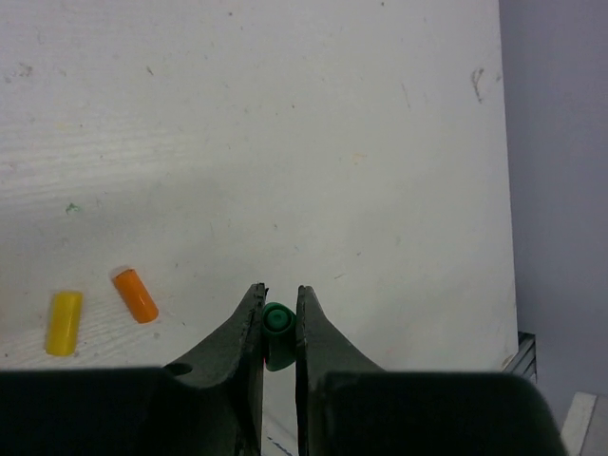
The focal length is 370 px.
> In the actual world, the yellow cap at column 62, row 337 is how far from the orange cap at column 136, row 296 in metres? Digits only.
0.039
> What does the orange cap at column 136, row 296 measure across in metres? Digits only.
0.013
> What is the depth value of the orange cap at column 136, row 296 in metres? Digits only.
0.206
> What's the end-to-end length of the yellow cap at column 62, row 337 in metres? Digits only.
0.032
